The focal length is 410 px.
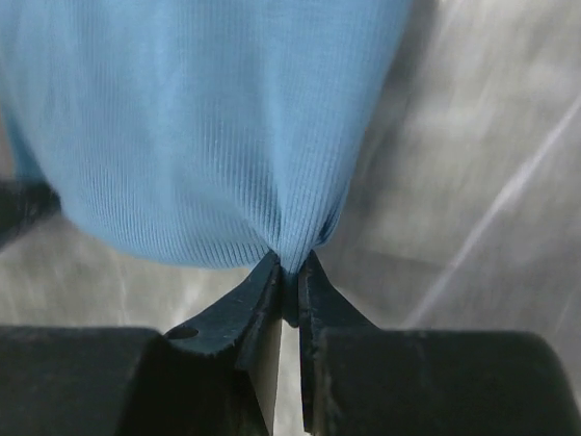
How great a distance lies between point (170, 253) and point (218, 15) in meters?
0.089

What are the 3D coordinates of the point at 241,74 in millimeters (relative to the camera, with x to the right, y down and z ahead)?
(-15, -45, 127)

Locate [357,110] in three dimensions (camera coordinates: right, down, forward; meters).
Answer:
(0.019, -0.031, 0.116)

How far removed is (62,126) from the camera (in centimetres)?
17.4

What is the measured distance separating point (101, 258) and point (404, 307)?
157 millimetres

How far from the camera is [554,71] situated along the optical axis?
0.330ft

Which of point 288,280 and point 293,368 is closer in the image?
point 288,280

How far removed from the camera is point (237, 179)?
13.6cm

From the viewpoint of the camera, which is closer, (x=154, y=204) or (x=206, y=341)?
(x=206, y=341)

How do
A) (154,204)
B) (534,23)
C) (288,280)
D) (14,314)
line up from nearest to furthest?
(534,23), (288,280), (154,204), (14,314)

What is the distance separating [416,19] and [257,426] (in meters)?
0.114

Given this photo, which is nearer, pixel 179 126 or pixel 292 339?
pixel 179 126

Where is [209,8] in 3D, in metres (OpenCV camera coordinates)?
(-0.025, -0.065, 0.125)

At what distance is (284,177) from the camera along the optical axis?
0.128 m

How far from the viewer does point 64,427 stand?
30 millimetres

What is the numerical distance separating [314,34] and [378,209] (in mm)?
58

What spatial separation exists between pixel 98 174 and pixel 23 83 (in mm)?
59

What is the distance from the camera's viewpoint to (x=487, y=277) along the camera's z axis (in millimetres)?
126

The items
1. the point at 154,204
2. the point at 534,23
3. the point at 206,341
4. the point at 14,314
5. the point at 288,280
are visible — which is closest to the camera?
the point at 206,341

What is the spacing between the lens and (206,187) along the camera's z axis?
0.144 meters

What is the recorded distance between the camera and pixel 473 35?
10.6 cm

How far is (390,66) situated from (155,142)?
0.086 m

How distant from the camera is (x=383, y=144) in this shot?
12.8cm
